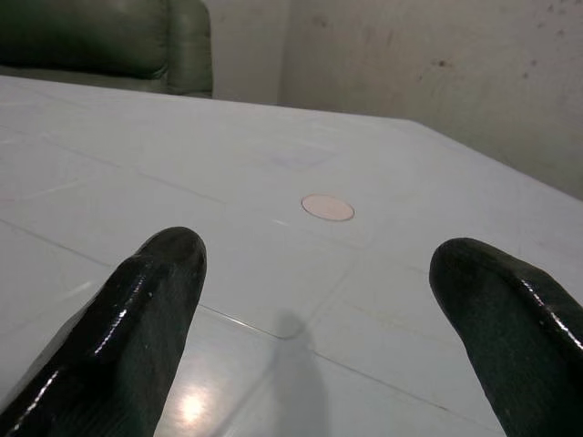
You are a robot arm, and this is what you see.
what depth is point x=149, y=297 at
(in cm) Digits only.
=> 6.6
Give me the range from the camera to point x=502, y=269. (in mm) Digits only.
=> 76
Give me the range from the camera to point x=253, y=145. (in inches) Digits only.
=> 18.8
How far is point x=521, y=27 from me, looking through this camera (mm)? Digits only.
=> 803
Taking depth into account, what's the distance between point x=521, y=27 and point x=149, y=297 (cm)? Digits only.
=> 99.9
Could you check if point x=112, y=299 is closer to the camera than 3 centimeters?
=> no
